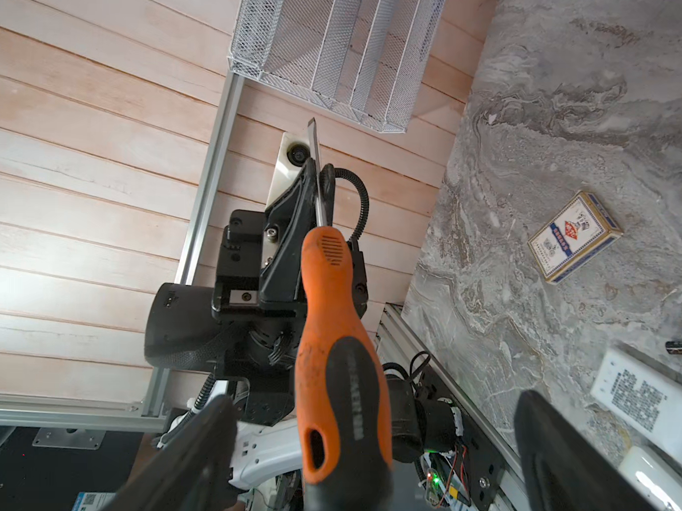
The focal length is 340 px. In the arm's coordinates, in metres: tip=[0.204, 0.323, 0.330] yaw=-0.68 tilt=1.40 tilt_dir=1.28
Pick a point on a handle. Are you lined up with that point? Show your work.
Handle: at (339, 341)
Going straight down, the gripper lands at: (368, 412)
Error right in the picture ≈ -0.008 m
Error up in the picture ≈ 0.021 m
Picture right, in the arm's axes = (cos(yaw), sin(yaw)) = (cos(-0.68), sin(-0.68)) = (0.778, -0.629)
Picture up, in the arm's axes = (-sin(yaw), cos(yaw)) = (0.629, 0.778)
Move = error right × picture right + error up × picture up = -0.008 × (0.778, -0.629) + 0.021 × (0.629, 0.778) = (0.007, 0.021) m
Target = tip + move = (0.204, 0.323) + (0.007, 0.021) = (0.211, 0.344) m
Distance to move = √(0.007² + 0.021²) = 0.022 m
Lined up (within 0.02 m)? 0.022 ≥ 0.02, so no
